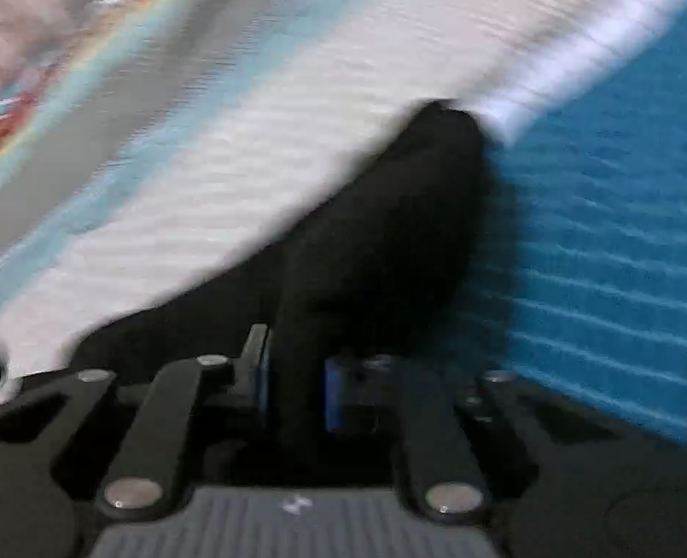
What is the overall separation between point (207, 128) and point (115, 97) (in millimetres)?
277

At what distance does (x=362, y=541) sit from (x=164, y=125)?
0.61 meters

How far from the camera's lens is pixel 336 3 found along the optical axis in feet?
1.55

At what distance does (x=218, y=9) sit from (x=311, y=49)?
235 millimetres

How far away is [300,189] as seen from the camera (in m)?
0.32

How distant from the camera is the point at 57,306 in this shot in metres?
0.48

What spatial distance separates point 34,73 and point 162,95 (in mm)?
778

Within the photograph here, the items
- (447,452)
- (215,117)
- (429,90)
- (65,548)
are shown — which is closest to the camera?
(65,548)

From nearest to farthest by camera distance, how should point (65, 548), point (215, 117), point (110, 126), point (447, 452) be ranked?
point (65, 548), point (447, 452), point (215, 117), point (110, 126)

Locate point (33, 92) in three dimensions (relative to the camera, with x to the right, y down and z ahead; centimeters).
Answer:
(-71.4, -41.8, 105.4)

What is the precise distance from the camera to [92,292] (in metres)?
0.45

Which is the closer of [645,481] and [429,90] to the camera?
[645,481]

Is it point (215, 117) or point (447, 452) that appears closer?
point (447, 452)

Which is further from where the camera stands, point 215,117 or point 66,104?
point 66,104

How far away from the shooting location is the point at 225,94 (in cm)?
51.2

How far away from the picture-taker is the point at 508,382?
89mm

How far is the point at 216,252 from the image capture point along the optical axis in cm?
34.4

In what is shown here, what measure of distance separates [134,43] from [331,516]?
0.77 meters

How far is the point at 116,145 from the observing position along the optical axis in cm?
64.0

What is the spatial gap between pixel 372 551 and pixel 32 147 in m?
0.90

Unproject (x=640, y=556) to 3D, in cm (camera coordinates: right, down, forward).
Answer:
(3.2, 3.1, 4.7)

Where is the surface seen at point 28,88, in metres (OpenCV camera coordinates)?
(-0.748, -0.440, 1.084)

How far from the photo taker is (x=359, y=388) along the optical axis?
3.77 inches
